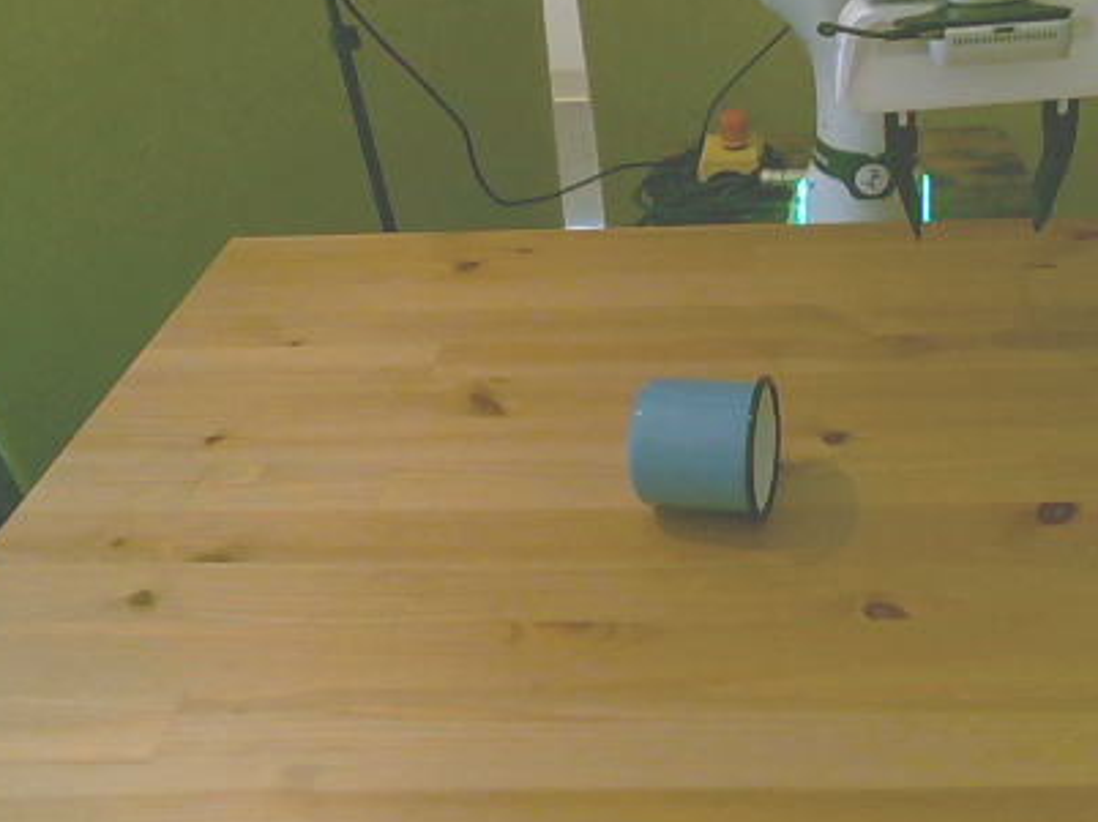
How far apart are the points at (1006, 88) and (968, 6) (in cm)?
6.5
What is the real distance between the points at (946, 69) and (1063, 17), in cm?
8.0
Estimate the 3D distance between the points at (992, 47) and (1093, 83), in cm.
7.3
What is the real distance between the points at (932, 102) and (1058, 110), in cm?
8.7
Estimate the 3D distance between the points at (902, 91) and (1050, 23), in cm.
10.3
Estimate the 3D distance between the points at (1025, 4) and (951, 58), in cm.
5.6
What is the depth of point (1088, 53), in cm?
70.4
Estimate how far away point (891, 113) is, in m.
0.734
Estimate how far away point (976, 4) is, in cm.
68.0
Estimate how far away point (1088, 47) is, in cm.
70.2
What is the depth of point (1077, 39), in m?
0.700
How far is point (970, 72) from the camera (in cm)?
71.2
